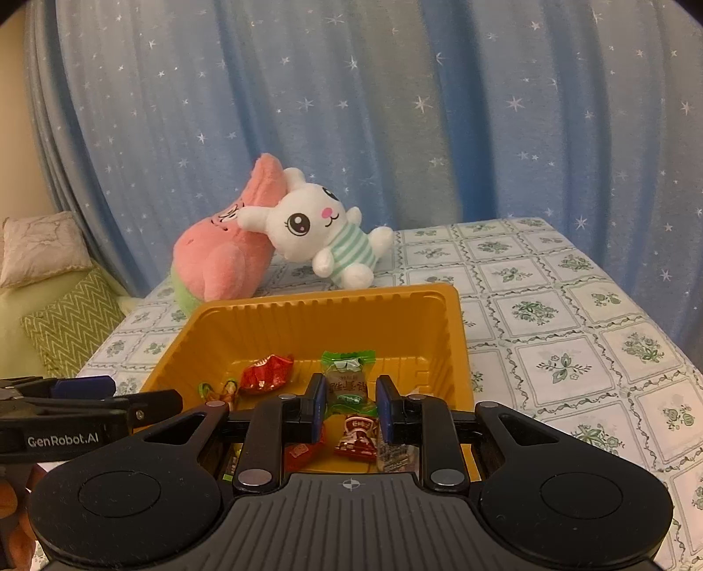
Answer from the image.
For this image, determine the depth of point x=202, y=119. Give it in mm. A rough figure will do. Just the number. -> 658
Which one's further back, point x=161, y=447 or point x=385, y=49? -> point x=385, y=49
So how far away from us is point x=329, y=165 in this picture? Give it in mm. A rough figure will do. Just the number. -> 650
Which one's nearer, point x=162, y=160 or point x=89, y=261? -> point x=162, y=160
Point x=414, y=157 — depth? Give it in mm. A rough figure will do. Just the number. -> 522
